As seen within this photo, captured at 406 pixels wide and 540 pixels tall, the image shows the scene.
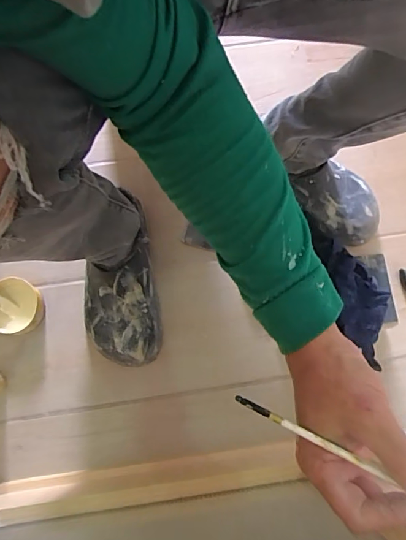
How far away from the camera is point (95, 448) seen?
62.2 centimetres

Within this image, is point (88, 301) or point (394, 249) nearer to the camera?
point (88, 301)

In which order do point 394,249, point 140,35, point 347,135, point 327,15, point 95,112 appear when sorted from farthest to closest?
point 394,249 > point 347,135 > point 327,15 > point 95,112 > point 140,35

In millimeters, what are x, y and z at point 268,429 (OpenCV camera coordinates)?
(95, 233, 626)

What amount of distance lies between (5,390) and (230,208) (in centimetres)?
48.8

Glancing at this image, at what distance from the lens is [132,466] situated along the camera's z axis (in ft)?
1.983

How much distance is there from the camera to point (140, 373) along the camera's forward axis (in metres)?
0.661

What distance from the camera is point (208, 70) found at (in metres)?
0.327

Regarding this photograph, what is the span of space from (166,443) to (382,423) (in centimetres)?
41.2

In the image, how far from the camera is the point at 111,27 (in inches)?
9.67

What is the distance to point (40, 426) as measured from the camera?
2.038ft

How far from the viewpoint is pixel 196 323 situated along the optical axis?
0.685 m

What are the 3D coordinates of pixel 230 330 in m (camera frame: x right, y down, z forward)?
(0.044, 0.098, 0.689)

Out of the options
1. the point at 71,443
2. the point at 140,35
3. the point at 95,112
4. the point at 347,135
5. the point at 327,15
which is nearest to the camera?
the point at 140,35

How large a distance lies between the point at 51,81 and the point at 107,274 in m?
0.362

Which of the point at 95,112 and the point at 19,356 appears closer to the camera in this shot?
the point at 95,112

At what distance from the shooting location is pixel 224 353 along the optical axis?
26.60 inches

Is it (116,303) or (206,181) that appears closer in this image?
(206,181)

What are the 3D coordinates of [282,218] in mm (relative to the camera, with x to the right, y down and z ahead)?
(63, -41, 341)

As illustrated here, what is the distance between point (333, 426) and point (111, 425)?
17.04 inches

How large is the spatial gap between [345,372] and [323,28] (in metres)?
0.348

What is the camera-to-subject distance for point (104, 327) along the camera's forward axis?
0.632m

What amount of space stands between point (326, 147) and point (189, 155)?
0.361 meters
